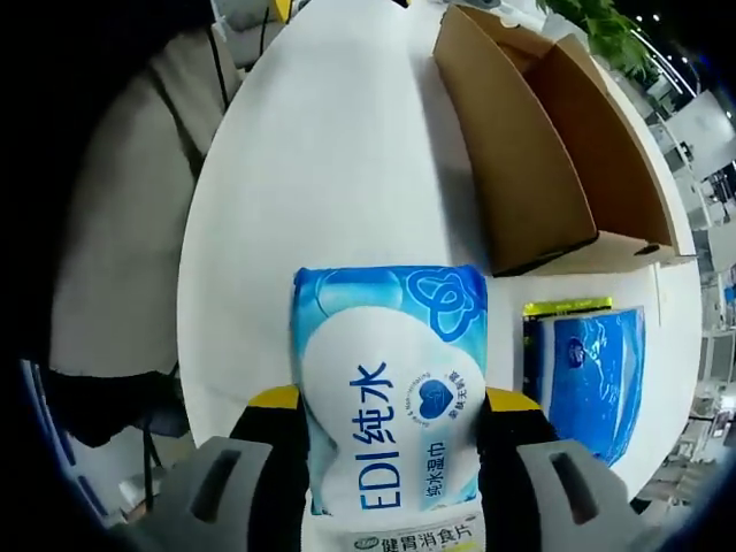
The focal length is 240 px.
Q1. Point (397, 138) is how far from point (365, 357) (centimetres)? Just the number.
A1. 16.6

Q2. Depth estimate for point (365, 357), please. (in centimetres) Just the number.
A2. 8.5

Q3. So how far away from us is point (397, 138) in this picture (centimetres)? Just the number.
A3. 17.0

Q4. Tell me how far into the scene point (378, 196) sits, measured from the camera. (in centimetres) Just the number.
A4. 16.0

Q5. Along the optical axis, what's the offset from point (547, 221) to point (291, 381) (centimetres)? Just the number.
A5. 3.8

